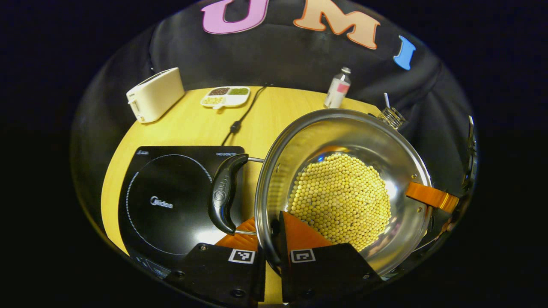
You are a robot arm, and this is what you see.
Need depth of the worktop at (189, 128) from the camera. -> The worktop at (189, 128) is at a depth of 0.293 m.
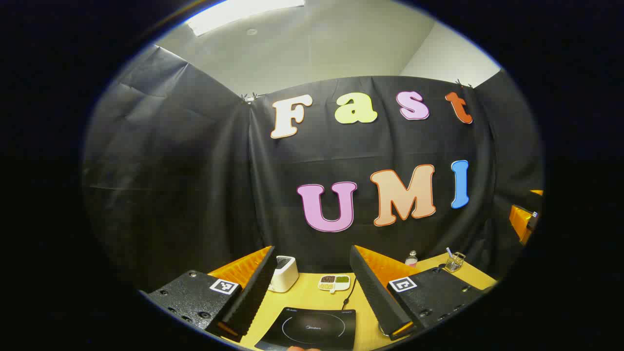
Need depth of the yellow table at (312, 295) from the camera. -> The yellow table at (312, 295) is at a depth of 0.498 m.
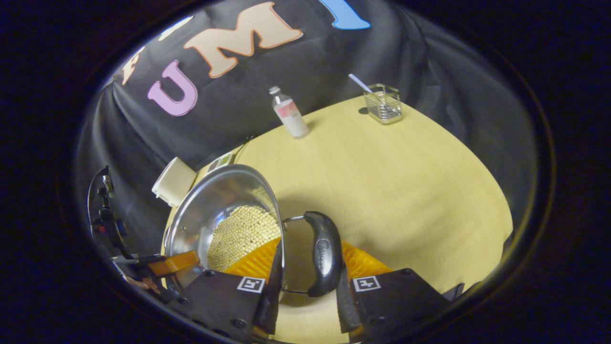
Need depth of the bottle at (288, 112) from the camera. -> The bottle at (288, 112) is at a depth of 0.413 m.
